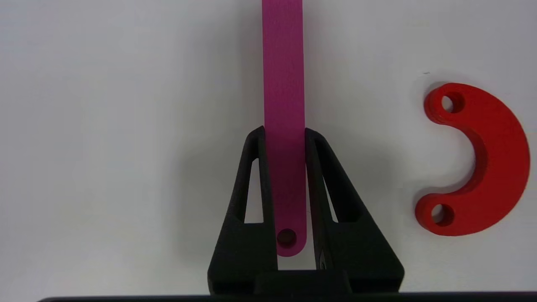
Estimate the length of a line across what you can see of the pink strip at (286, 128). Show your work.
True size: about 1.7 cm
Edge pixels: (264, 128), (304, 128)
Apparent size = 304 - 264 = 40 px
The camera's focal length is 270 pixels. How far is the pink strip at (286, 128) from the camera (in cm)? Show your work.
Depth = focal length * true size / apparent size = 270 * 1.7 / 40 = 11.5 cm
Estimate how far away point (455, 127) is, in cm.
12.7
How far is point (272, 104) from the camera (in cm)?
11.0
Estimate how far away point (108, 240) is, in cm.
13.4
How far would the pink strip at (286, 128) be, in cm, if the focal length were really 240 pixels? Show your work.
Depth = focal length * true size / apparent size = 240 * 1.7 / 40 = 10.2 cm
